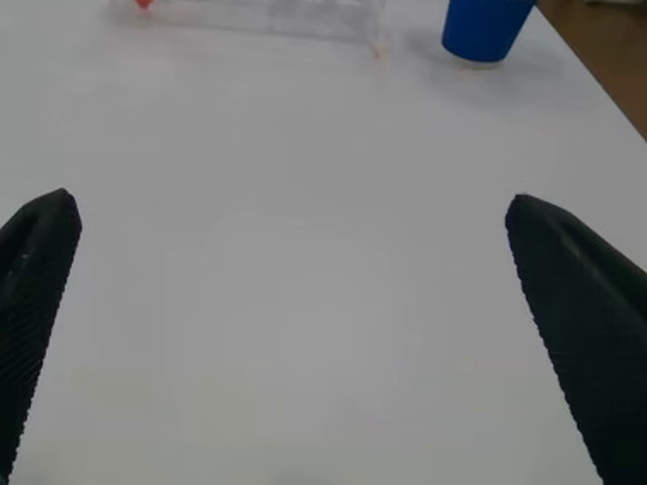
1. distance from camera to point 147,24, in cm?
47.8 centimetres
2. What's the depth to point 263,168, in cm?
36.2 centimetres
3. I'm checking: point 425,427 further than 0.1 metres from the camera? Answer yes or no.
yes
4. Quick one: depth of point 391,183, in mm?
372 millimetres
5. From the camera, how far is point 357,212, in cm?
34.7 centimetres
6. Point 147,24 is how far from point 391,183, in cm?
27.6 centimetres
